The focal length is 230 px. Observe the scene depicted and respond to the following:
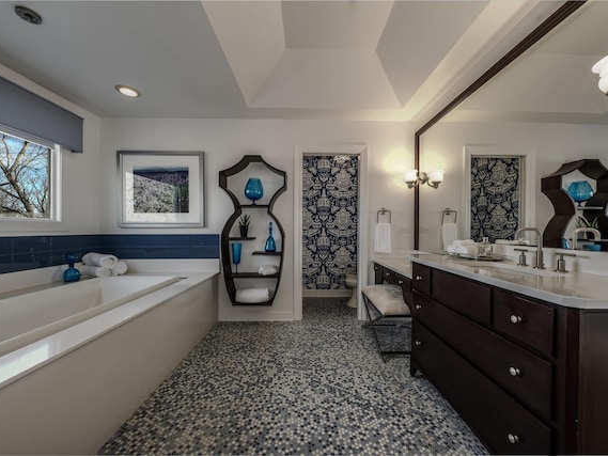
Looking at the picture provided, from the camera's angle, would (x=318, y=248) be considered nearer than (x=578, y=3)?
No

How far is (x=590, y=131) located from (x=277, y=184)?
7.42 feet

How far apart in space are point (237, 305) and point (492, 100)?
280 cm

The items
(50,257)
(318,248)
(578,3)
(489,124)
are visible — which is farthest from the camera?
(318,248)

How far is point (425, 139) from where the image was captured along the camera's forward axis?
7.85 ft

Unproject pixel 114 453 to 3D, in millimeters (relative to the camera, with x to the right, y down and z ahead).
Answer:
(-862, 1029, 1091)

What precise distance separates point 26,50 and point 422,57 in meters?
2.71

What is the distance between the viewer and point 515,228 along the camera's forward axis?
1.38 meters

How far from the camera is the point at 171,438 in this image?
116cm

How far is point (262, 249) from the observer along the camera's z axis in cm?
266

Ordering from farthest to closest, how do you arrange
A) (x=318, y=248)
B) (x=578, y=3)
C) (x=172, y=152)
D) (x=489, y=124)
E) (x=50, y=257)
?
(x=318, y=248) > (x=172, y=152) > (x=50, y=257) > (x=489, y=124) > (x=578, y=3)

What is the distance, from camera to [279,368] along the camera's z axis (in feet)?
5.59

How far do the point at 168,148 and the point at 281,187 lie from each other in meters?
1.29

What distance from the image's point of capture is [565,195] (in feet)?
3.76

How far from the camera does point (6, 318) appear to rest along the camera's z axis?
1.52 metres

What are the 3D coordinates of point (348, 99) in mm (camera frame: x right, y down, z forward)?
(439, -1249, 2280)

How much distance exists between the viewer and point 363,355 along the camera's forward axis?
1879mm

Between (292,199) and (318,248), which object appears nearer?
(292,199)

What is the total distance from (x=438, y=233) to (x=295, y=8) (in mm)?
2132

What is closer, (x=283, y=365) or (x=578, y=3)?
(x=578, y=3)

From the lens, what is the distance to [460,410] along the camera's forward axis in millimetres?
1136

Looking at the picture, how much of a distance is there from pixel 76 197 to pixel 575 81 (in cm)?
376

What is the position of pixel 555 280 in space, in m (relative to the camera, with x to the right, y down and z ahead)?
(1.03, 0.21, 0.94)
